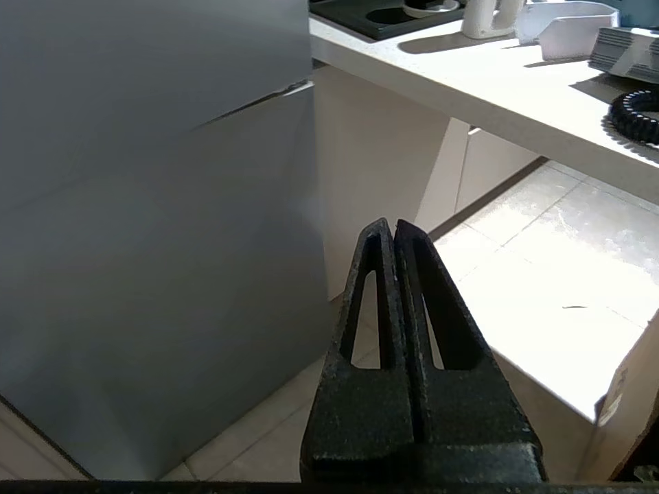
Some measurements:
> Taking depth into account, what's the distance between the counter at pixel [532, 89] and the spot at pixel [608, 412]?
(1) 389 cm (2) 179 cm (3) 38 cm (4) 83 cm
4
> Which of the counter at pixel [532, 89] or the spot at pixel [607, 363] is the shorter distance from the camera?
(1) the spot at pixel [607, 363] (2) the counter at pixel [532, 89]
2
> How far does the spot at pixel [530, 228] lie from the point of view of this shot?
(1) 154 cm (2) 105 cm (3) 71 cm
1
> Would you say the spot at pixel [608, 412] or the spot at pixel [331, 80] is farther from the camera?
(1) the spot at pixel [608, 412] (2) the spot at pixel [331, 80]
1
> From where this photo was taken, how far away is the spot at pixel [394, 111]?
(1) 21 cm (2) 98 cm (3) 46 cm (4) 10 cm
2
